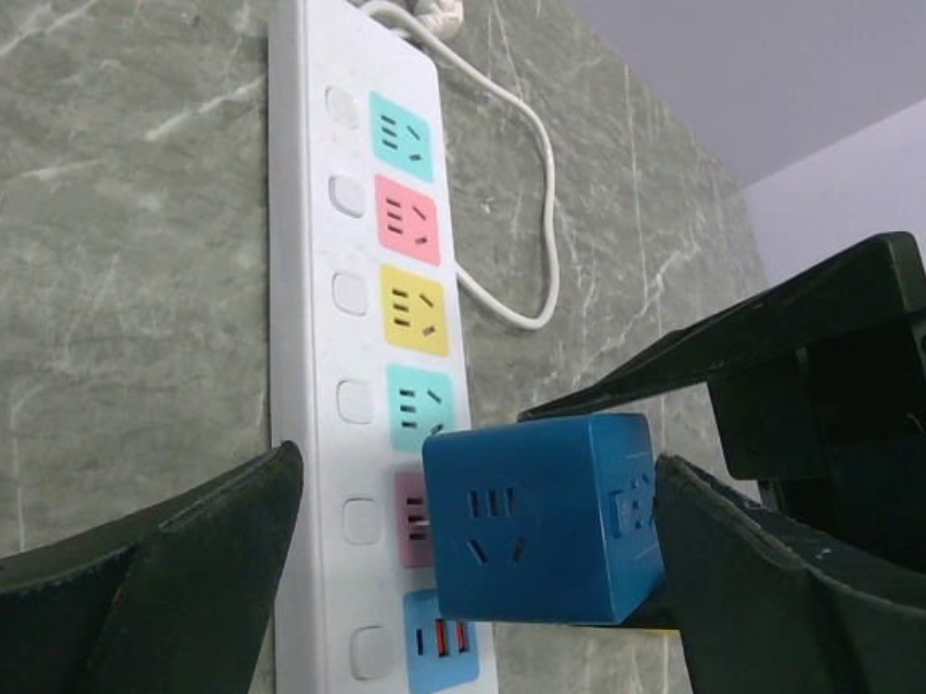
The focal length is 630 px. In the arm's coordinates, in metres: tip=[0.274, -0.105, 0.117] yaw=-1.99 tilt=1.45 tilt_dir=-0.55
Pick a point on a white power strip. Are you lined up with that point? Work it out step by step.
White power strip: pixel (376, 675)
Spot straight below the gripper: (249, 542)
Offset right in the picture ≈ 0.037 m
Offset up in the picture ≈ -0.041 m
Picture right, in the arm's axes = (cos(yaw), sin(yaw)) = (cos(-1.99), sin(-1.99)) = (-0.407, -0.913)
Picture up, in the arm's axes = (-sin(yaw), cos(yaw)) = (0.913, -0.407)
Move = offset right × picture right + offset up × picture up = 0.037 × (-0.407, -0.913) + (-0.041) × (0.913, -0.407) = (-0.052, -0.017) m
Target = tip + move = (0.274, -0.105) + (-0.052, -0.017) = (0.222, -0.122) m
Distance to move = √((-0.052)² + (-0.017)²) = 0.055 m
Lined up (within 0.02 m)? 0.055 ≥ 0.02, so no
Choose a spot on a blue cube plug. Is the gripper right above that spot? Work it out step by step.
Blue cube plug: pixel (540, 505)
Spot straight below the gripper: (249, 542)
Offset right in the picture ≈ 0.038 m
Offset up in the picture ≈ 0.003 m
Picture right, in the arm's axes = (cos(yaw), sin(yaw)) = (cos(-1.99), sin(-1.99)) = (-0.407, -0.913)
Picture up, in the arm's axes = (-sin(yaw), cos(yaw)) = (0.913, -0.407)
Move = offset right × picture right + offset up × picture up = 0.038 × (-0.407, -0.913) + 0.003 × (0.913, -0.407) = (-0.013, -0.036) m
Target = tip + move = (0.274, -0.105) + (-0.013, -0.036) = (0.261, -0.141) m
Distance to move = √((-0.013)² + (-0.036)²) = 0.038 m
Lined up (within 0.02 m)? 0.038 ≥ 0.02, so no
